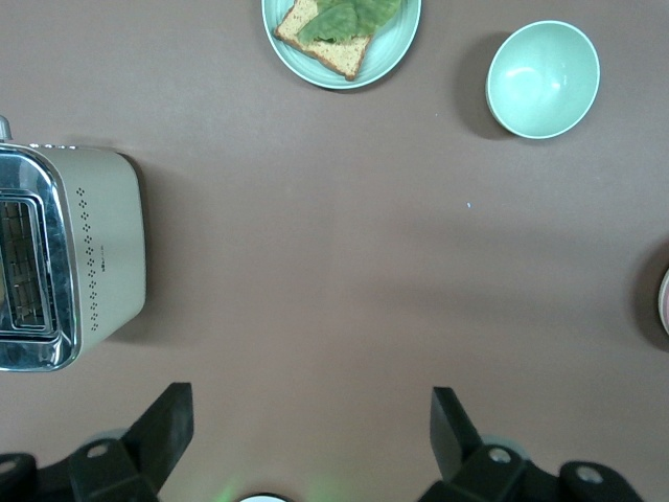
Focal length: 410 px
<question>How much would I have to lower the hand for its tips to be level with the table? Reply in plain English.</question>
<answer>The drop is 43.2 cm.</answer>
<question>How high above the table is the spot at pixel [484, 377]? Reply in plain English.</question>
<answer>Its height is 0.0 cm.</answer>
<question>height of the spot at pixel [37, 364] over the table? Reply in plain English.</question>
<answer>It's 17.1 cm up.</answer>
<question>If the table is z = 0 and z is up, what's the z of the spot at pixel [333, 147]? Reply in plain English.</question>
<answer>It's 0.0 cm up.</answer>
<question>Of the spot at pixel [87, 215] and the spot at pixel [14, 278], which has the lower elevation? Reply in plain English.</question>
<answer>The spot at pixel [87, 215] is lower.</answer>
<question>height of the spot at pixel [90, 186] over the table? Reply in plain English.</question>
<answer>Its height is 12.3 cm.</answer>
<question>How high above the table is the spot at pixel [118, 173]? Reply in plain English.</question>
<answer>Its height is 5.4 cm.</answer>
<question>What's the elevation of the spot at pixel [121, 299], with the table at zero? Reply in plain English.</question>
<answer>It's 8.3 cm up.</answer>
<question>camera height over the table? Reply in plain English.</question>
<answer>It's 57.9 cm up.</answer>
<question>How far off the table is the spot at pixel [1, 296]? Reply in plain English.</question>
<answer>It's 16.7 cm up.</answer>
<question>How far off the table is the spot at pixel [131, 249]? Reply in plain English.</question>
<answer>Its height is 5.1 cm.</answer>
